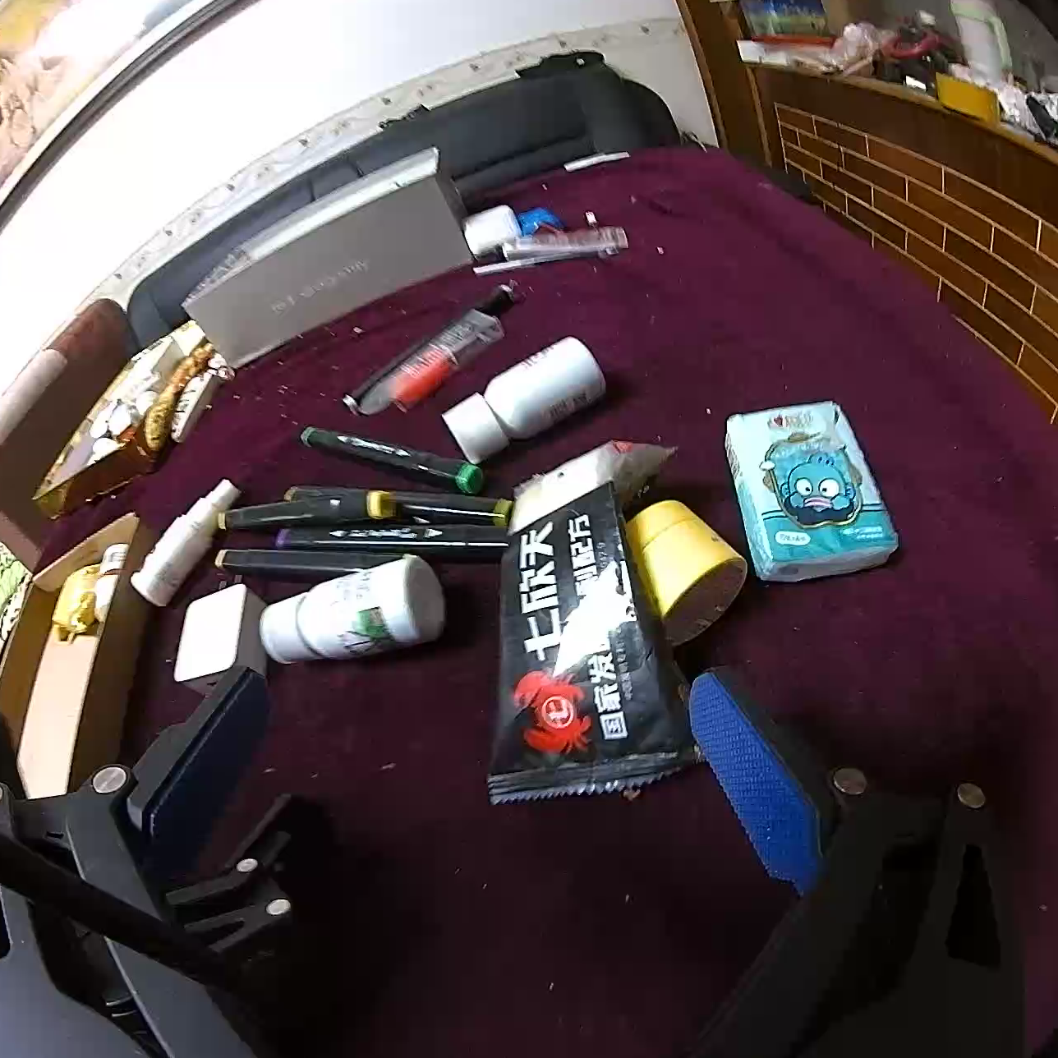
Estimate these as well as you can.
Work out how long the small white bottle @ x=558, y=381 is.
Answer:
Roughly 79 mm
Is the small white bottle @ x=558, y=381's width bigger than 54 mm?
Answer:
No
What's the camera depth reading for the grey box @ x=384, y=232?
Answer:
Roughly 388 mm
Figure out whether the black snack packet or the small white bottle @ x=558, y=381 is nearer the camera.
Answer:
The black snack packet
